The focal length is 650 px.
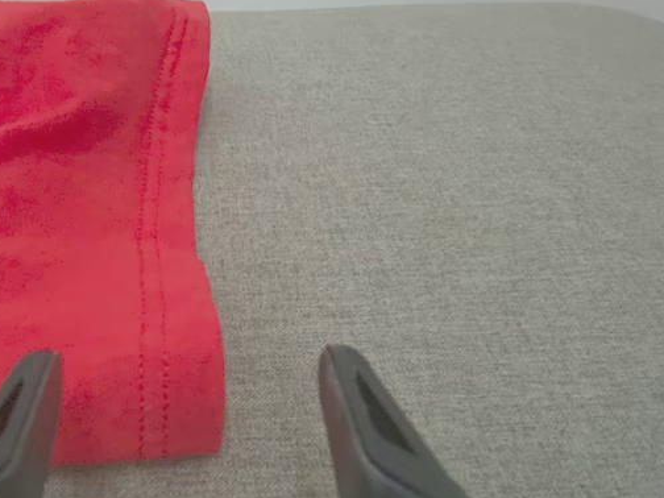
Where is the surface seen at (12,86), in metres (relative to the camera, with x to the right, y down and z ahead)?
(-0.100, -0.052, 0.198)

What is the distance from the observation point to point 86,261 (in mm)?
173

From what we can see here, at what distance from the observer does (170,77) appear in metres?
0.237

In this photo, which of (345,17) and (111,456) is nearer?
(111,456)

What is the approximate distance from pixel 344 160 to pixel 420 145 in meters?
0.032

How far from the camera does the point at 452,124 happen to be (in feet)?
0.898

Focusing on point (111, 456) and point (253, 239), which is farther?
point (253, 239)

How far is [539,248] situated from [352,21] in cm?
21.3

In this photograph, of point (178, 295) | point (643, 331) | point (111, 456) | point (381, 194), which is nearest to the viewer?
point (111, 456)

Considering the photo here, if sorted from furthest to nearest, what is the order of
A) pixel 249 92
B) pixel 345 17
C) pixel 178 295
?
pixel 345 17, pixel 249 92, pixel 178 295

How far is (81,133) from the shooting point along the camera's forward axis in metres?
0.201

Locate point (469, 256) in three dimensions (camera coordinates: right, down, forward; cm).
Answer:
(4.1, 0.3, 20.7)

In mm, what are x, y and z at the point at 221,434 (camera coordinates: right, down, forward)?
(-24, 42, 141)

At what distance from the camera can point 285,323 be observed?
0.574 ft

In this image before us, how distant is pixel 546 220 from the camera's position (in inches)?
8.95

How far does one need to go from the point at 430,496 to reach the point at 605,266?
0.496 ft

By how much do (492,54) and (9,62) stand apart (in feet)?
0.766

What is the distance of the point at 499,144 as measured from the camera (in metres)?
0.265

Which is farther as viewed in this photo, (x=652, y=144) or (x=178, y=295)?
(x=652, y=144)

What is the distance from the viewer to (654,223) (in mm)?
234

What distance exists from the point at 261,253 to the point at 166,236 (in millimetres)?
29

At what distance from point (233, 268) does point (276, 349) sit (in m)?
0.034

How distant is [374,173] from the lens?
0.238m
